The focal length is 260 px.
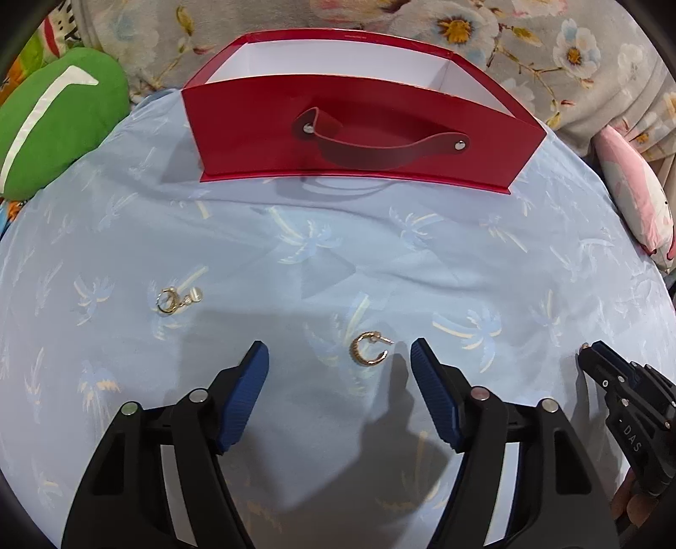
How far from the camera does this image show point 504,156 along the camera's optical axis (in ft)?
0.653

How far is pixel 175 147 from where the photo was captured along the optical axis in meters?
0.233

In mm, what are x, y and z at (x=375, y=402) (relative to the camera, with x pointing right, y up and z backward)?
(18, -62, -114)

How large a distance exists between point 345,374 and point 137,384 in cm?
11.5

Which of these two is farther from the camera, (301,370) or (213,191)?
(213,191)

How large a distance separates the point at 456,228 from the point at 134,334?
0.790 feet

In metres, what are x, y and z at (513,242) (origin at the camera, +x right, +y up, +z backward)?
(0.157, 0.028, -0.194)

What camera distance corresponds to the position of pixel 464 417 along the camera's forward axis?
66 mm

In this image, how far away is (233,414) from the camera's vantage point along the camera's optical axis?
0.072 meters

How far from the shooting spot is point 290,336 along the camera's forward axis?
13.0 centimetres

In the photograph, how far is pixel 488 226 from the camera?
202 mm

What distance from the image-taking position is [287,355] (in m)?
0.124

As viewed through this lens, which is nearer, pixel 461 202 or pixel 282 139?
pixel 282 139

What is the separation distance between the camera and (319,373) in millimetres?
120

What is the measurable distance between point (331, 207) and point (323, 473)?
0.169m

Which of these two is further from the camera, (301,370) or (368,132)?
(368,132)

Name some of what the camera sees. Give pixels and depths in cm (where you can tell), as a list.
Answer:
- pale blue palm-print cloth [338,262]: 16.0 cm
- gold hoop [371,349]
- green cushion [55,123]
- pearl earring [175,299]: 13.3 cm
- floral blanket [507,42]
- red box [359,139]

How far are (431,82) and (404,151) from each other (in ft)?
1.002
